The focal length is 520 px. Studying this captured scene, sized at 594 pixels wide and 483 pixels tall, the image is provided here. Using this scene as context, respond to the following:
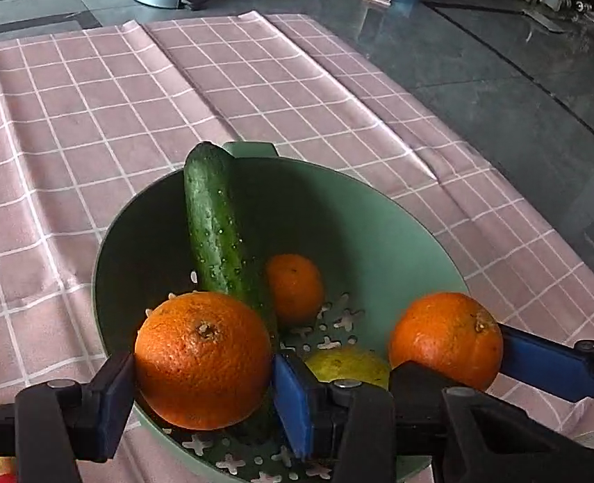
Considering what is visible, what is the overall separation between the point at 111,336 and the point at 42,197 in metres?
0.170

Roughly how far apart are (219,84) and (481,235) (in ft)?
0.947

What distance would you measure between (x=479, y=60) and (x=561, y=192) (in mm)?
773

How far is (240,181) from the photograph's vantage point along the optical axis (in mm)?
265

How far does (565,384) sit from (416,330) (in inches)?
2.43

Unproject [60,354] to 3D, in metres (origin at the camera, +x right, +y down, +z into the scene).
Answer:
(-0.130, 0.064, 0.262)

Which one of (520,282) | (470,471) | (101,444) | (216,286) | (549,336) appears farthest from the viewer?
(520,282)

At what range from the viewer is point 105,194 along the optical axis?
357 millimetres

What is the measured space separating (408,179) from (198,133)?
19.3cm

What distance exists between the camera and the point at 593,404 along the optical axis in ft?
1.159

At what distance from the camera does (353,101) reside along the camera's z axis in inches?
21.16

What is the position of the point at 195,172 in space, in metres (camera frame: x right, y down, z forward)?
(-0.051, -0.035, 0.259)

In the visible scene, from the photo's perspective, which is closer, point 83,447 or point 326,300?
point 83,447

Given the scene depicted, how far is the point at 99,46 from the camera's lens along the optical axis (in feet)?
1.627

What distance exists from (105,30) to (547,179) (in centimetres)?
134.7

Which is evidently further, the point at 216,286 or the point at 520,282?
the point at 520,282

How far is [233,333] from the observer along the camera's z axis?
0.138 meters

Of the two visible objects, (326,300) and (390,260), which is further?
(326,300)

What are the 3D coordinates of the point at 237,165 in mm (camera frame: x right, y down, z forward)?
(-31, -40, 270)

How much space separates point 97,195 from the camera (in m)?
0.354

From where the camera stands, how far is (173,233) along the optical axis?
0.940 feet

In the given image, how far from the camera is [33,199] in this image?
12.91 inches

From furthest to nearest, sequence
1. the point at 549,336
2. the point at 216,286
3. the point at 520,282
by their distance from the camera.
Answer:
the point at 520,282 > the point at 549,336 > the point at 216,286
